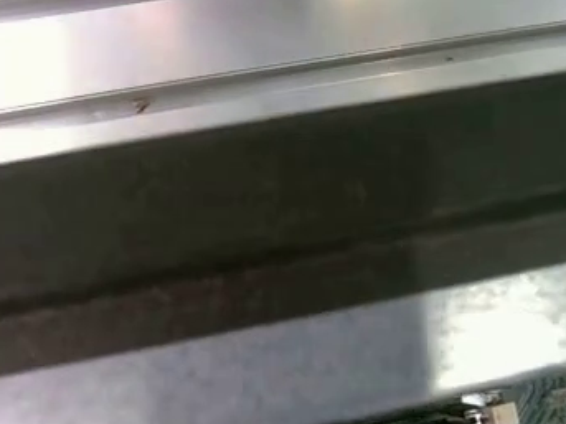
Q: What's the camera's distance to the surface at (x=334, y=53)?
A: 230 millimetres
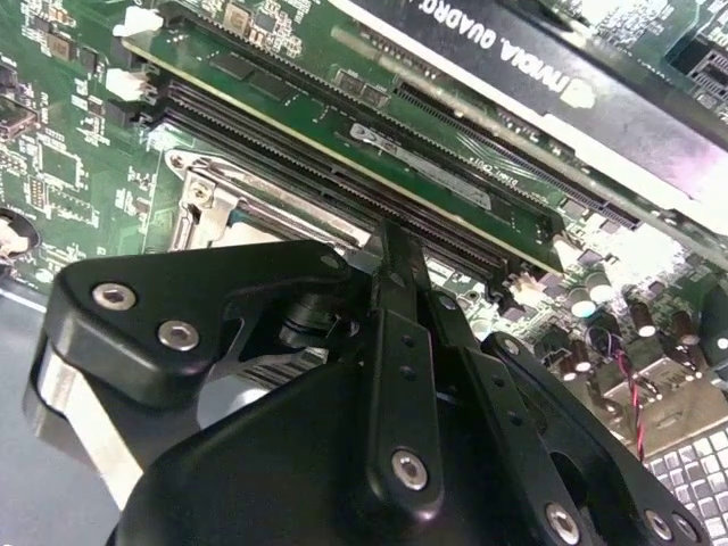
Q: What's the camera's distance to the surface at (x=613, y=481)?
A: 88 millimetres
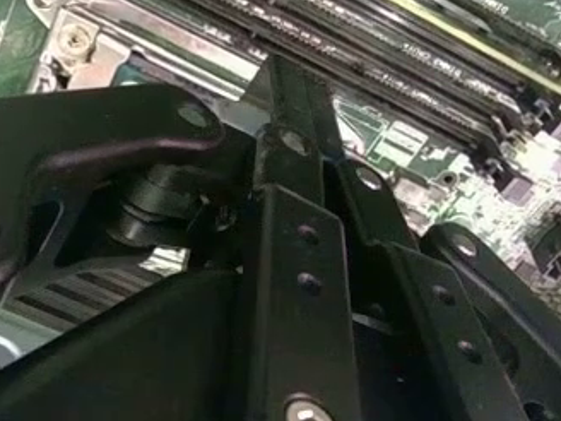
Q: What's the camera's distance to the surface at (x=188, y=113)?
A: 114 millimetres
